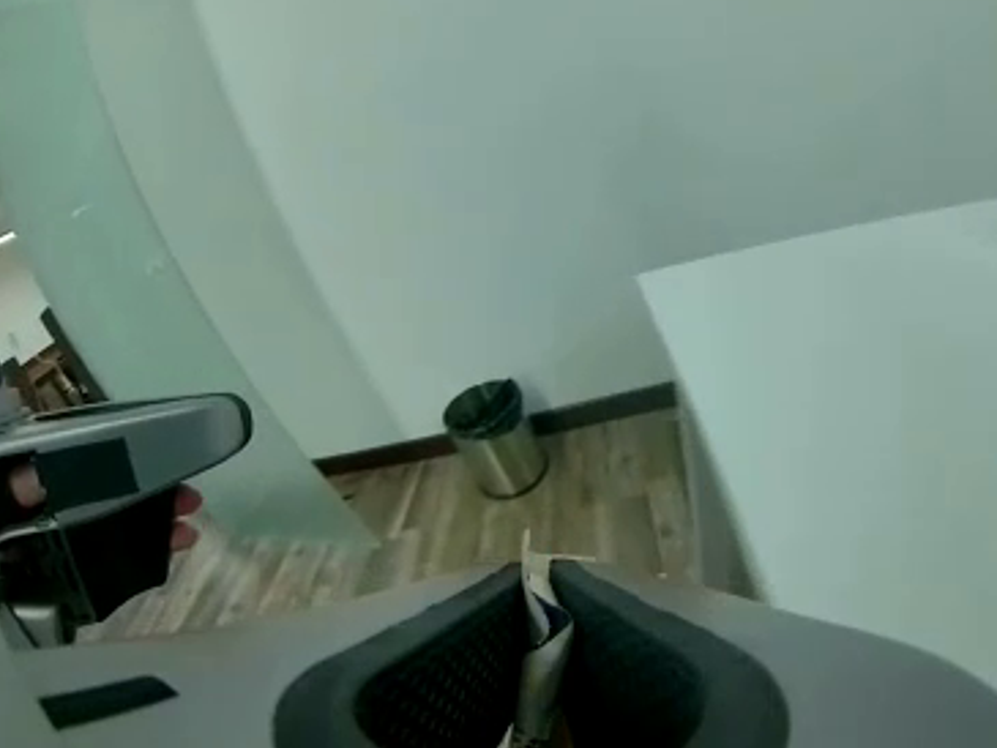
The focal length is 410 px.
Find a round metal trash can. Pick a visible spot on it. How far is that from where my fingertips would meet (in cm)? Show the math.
Where the fingertips would meet: pixel (520, 549), depth: about 10.7 cm
Round metal trash can: pixel (487, 427), depth: about 111.8 cm
Ahead = object depth - fingertip depth = 111.8 - 10.7 = 101.1 cm
Right of the fingertips: about -15.5 cm
Down from the fingertips: about 14.3 cm
Straight-line distance = sqrt(ahead^2 + right^2 + down^2) = sqrt(101.1^2 + (-15.5)^2 + 14.3^2) = 103.3 cm
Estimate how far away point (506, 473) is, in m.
1.21
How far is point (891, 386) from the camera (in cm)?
21.0
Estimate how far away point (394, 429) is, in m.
1.47
